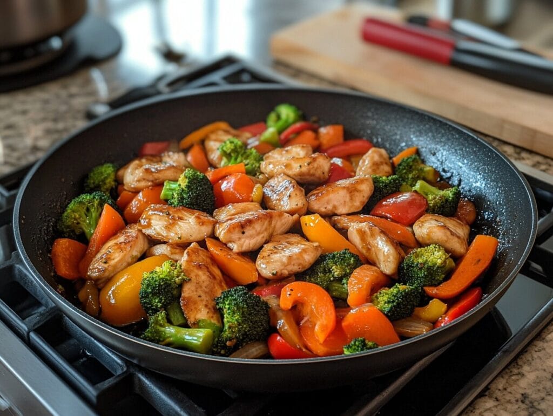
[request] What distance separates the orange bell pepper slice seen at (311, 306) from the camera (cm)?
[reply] 51.7
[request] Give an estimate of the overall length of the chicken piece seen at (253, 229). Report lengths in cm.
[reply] 4.5
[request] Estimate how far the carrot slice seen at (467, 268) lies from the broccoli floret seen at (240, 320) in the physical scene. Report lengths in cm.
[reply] 13.5
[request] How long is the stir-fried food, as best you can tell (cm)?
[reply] 24.7
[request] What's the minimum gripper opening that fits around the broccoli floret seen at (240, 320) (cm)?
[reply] 3.4
